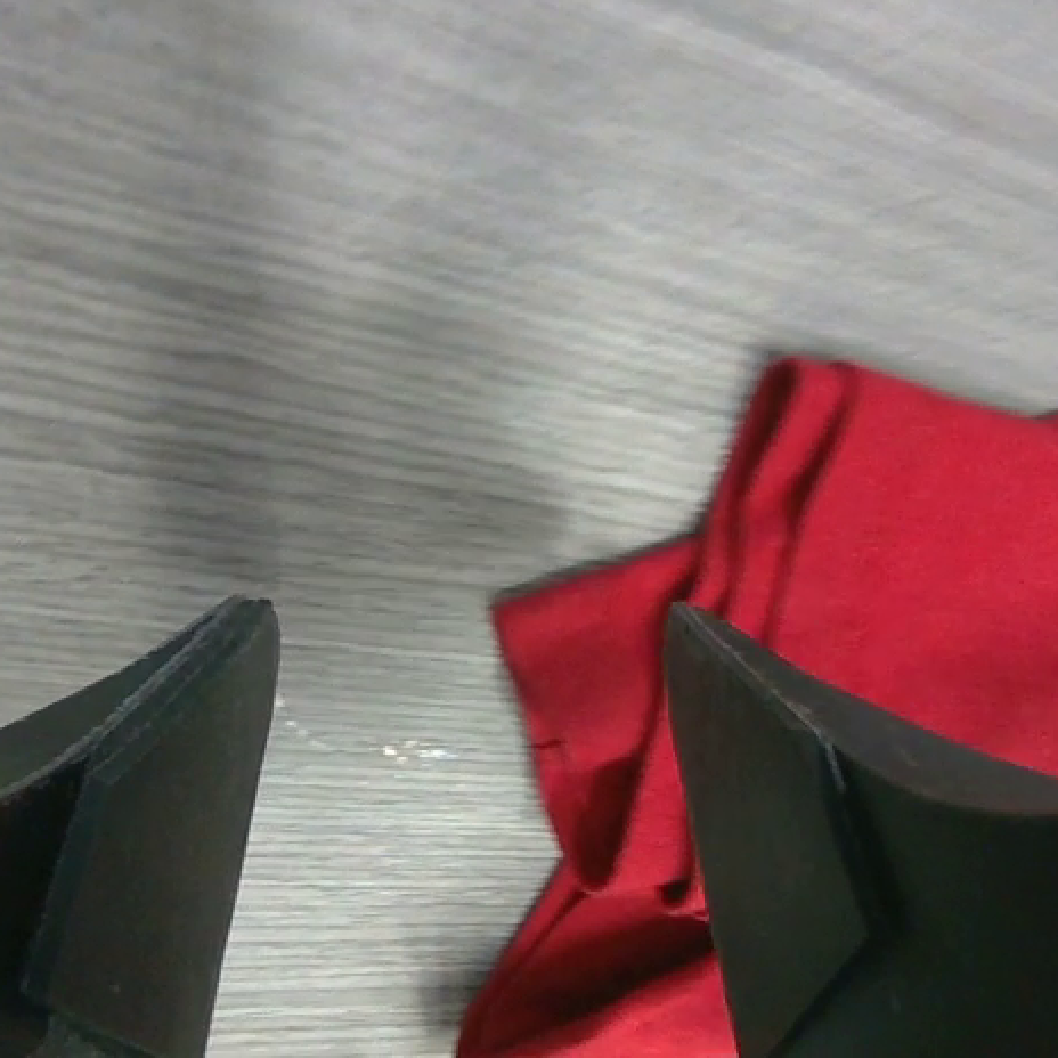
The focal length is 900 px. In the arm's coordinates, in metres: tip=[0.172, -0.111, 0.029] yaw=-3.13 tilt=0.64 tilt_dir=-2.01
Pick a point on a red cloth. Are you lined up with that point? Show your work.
Red cloth: pixel (990, 573)
Going straight down, the gripper lands at: (436, 582)
Gap right in the image ≈ 0.125 m
Gap up in the image ≈ -0.010 m
Image right, in the arm's axes = (cos(yaw), sin(yaw)) = (cos(-3.13), sin(-3.13)) = (-1.000, -0.012)
Image up, in the arm's axes = (-sin(yaw), cos(yaw)) = (0.012, -1.000)
Move = gap right · image right + gap up · image up = 0.125 · (-1.000, -0.012) + (-0.010) · (0.012, -1.000) = (-0.125, 0.009) m
New position = tip + move = (0.172, -0.111) + (-0.125, 0.009) = (0.047, -0.102) m
Distance to move = √((-0.125)² + 0.009²) = 0.125 m
Lined up (within 0.02 m)? 0.125 ≥ 0.02, so no
